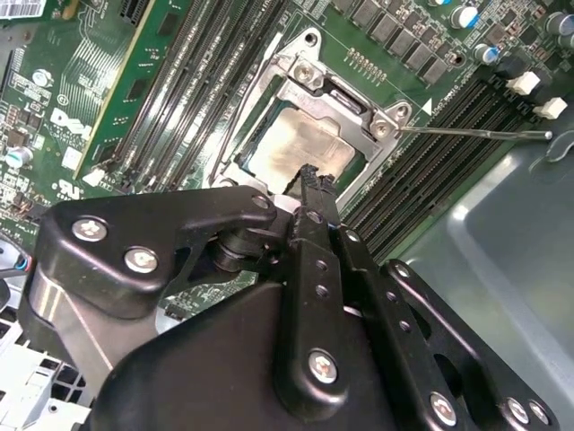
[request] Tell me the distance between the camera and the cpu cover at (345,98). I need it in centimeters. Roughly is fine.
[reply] approx. 17 cm
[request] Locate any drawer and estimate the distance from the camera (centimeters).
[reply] not in this picture
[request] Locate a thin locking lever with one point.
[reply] (475,134)
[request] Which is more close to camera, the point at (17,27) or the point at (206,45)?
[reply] the point at (17,27)
